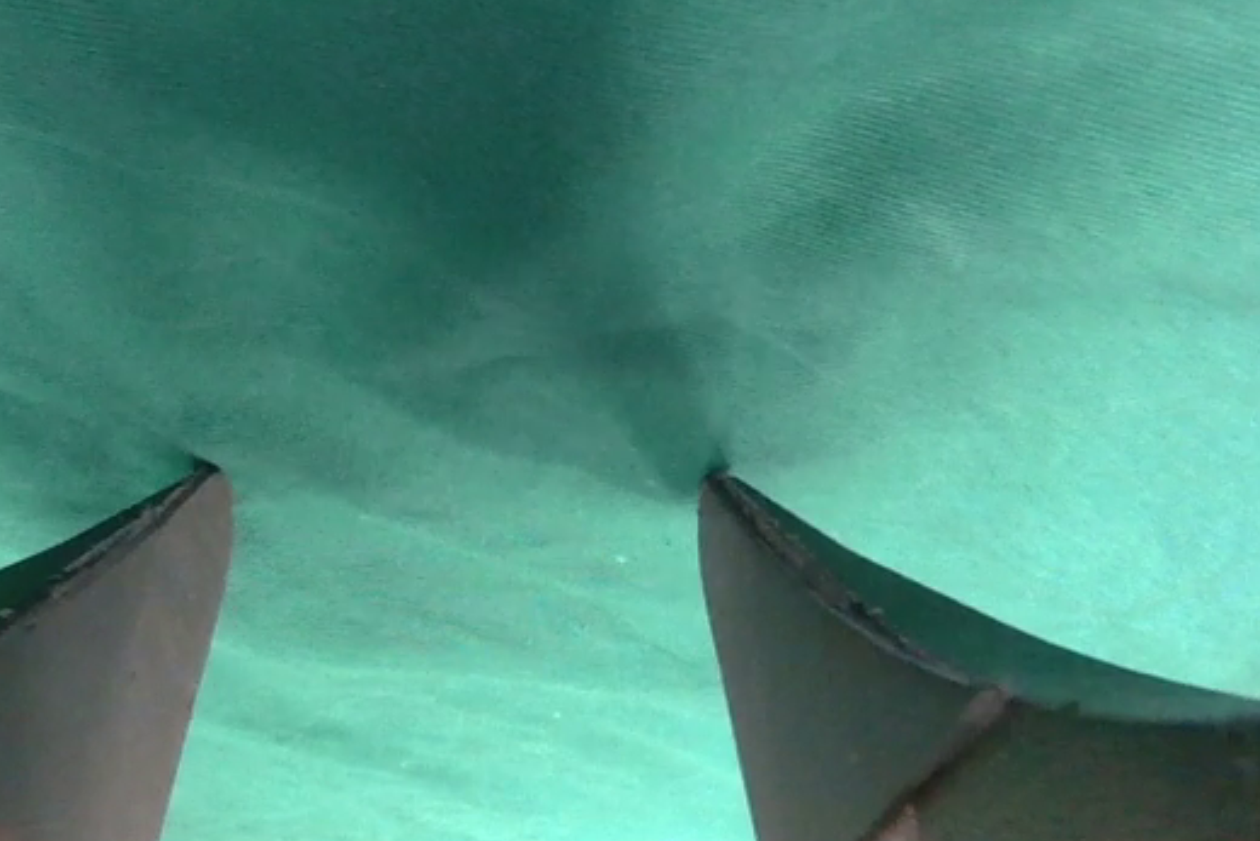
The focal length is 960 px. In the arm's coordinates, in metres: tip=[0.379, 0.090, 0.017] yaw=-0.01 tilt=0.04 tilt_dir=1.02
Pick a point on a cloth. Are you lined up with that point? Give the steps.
Cloth: pixel (464, 166)
Spot straight below the gripper: (467, 484)
Error right in the picture: about 0.001 m
Error up in the picture: about 0.062 m
Picture right, in the arm's axes = (cos(yaw), sin(yaw)) = (cos(-0.01), sin(-0.01)) = (1.000, -0.010)
Picture up, in the arm's axes = (-sin(yaw), cos(yaw)) = (0.010, 1.000)
Move = error right * picture right + error up * picture up = 0.001 * (1.000, -0.010) + 0.062 * (0.010, 1.000) = (0.002, 0.062) m
Goal = tip + move = (0.379, 0.090) + (0.002, 0.062) = (0.381, 0.152) m
Distance to move = sqrt(0.002^2 + 0.062^2) = 0.062 m
Lined up (within 0.02 m)? 0.062 >= 0.02, so no
